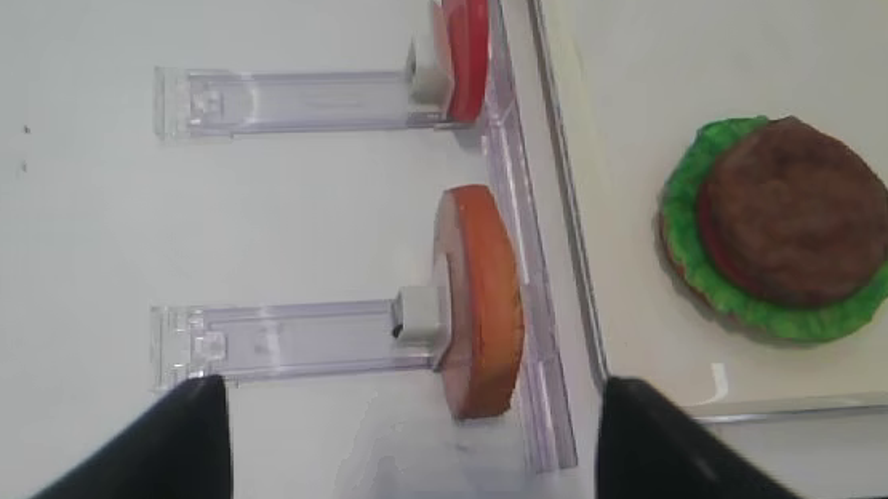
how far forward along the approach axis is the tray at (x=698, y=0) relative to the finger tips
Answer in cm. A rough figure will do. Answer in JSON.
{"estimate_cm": 37}

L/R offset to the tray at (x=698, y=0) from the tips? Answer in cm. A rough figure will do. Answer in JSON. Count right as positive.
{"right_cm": 17}

